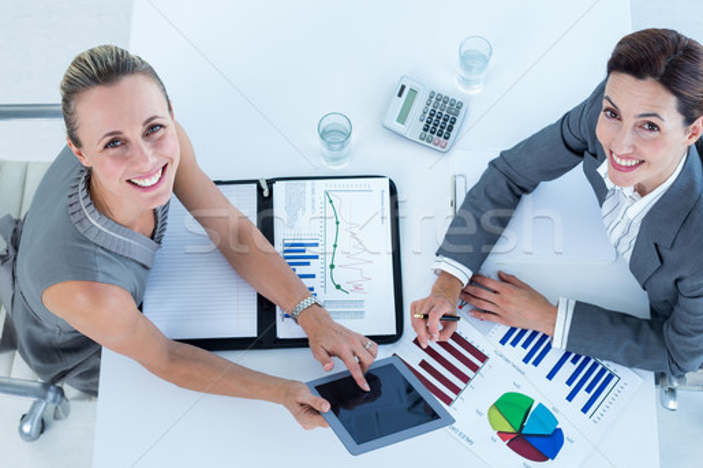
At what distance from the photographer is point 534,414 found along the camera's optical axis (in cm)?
131

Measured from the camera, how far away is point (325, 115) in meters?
1.49

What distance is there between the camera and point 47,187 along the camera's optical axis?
1.34 metres

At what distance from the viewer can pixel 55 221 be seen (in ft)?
4.09

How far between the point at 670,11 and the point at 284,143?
1.78 m

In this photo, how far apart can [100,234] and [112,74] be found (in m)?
0.30

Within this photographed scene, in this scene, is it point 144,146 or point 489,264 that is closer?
point 144,146

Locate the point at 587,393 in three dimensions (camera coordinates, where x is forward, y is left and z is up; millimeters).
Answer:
(1329, -472, -319)

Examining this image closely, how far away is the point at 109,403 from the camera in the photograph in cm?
134

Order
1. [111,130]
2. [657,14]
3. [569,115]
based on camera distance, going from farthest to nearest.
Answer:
[657,14] → [569,115] → [111,130]

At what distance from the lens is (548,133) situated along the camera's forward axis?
1389 mm

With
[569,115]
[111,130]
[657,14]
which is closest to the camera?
[111,130]

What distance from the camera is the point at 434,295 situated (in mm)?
1378

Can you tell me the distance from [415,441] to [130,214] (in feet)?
2.32

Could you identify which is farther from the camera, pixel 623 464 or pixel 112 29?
pixel 112 29

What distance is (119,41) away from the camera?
2.49 m

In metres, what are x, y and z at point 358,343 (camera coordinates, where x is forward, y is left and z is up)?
(1.34, -0.01, -0.22)

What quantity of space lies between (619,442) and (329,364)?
1.92 feet

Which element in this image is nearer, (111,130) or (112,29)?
(111,130)

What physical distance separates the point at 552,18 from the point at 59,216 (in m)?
1.17

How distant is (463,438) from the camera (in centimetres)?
130

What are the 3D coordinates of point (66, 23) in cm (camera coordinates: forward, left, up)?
(254, 107, 79)

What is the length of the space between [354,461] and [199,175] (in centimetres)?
66
